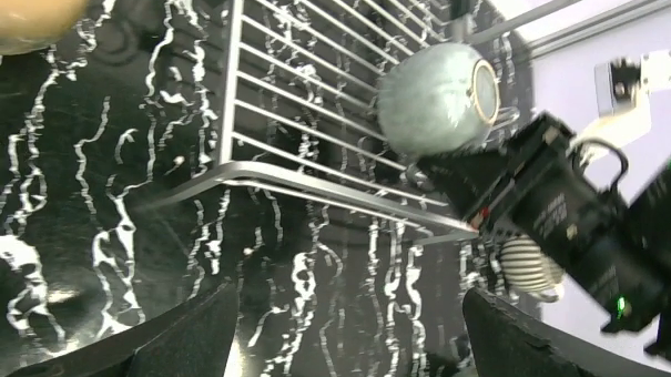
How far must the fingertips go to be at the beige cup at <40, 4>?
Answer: approx. 209 mm
